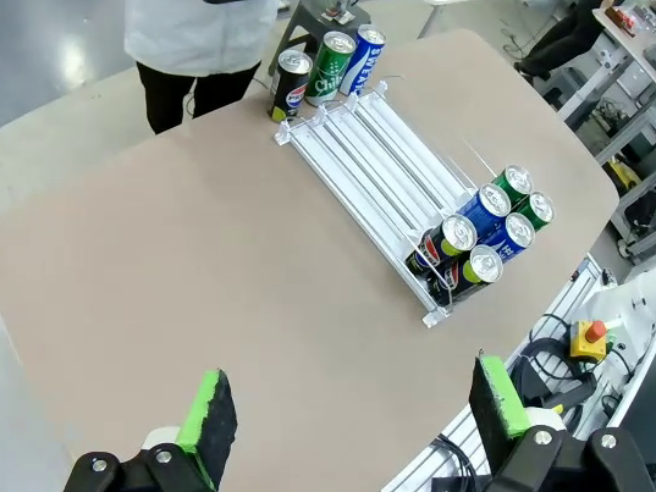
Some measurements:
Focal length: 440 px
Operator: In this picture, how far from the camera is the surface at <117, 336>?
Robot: 50 cm or so.
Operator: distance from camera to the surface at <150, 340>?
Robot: About 51 cm.
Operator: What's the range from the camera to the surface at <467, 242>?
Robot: 55 cm or so.
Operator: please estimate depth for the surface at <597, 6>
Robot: The depth is 175 cm.
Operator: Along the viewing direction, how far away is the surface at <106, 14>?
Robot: Somewhere near 186 cm.
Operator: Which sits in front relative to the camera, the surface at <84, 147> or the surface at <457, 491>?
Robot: Pretty sure it's the surface at <457, 491>.
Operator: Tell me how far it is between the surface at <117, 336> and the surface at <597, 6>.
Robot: Close to 249 cm.
